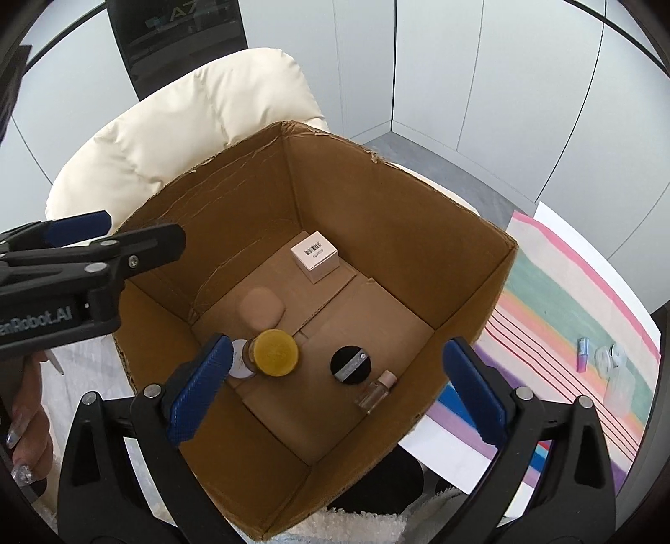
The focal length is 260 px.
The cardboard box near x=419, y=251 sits 266 mm from the camera.
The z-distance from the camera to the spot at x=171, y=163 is 326 mm.
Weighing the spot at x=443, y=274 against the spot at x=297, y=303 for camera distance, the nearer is the spot at x=443, y=274.
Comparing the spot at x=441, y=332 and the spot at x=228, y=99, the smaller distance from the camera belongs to the spot at x=441, y=332.
